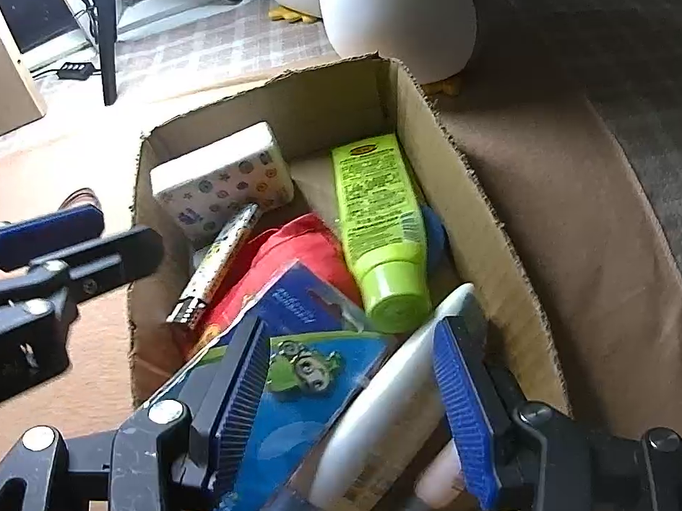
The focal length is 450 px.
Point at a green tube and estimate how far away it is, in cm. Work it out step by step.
Location: (381, 224)
Edges: (343, 243), (423, 227)
Size in the image = √((423 − 343)² + (243 − 227)²) = 82 px
Actual size ≈ 4.0 cm
Distance from the camera = focal length × actual size / size in the image = 450 × 4.0 / 82 = 22.0 cm
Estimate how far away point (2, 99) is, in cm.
40.3
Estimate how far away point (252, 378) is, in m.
0.100
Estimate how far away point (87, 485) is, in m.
0.060
